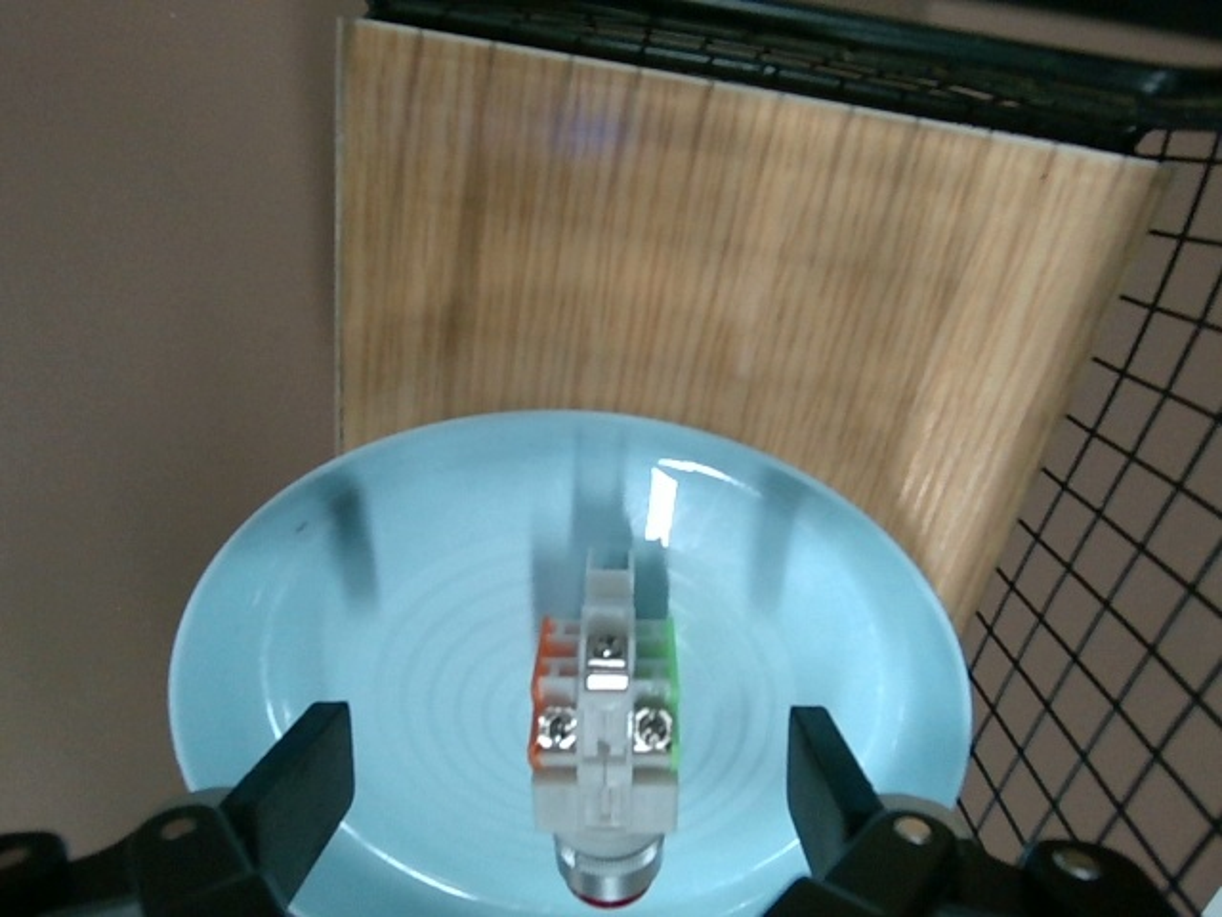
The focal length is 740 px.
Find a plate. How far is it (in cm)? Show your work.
Location: (388, 587)
Edge pixels: (172, 664), (963, 664)
Size in the image = 963 − 172 = 791 px
Actual size ≈ 17.2 cm
Distance = focal length × actual size / size in the image = 740 × 17.2 / 791 = 16.1 cm
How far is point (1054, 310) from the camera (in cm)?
14.7
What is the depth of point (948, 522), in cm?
16.8
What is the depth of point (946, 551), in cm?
17.2
